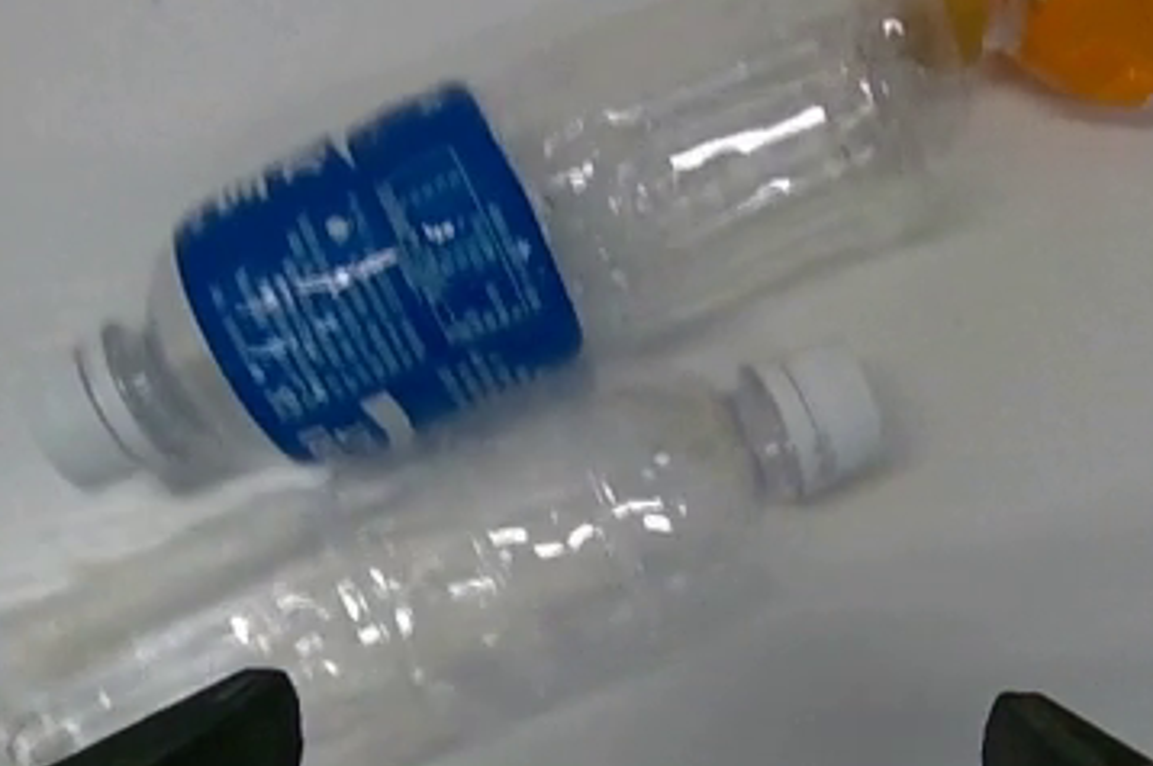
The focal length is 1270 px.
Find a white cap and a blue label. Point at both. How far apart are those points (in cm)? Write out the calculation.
White cap: pixel (819, 387), depth ≈ 27.2 cm
Blue label: pixel (375, 284), depth ≈ 24.9 cm
Gap across the image ≈ 9.1 cm
Depth gap = 27.2 - 24.9 = 2.3 cm
Total distance = √(gap across the image² + depth gap²) = √(9.1² + 2.3²) = 9.4 cm
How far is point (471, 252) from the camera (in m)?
0.250
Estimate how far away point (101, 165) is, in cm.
30.6
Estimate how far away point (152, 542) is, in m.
0.304
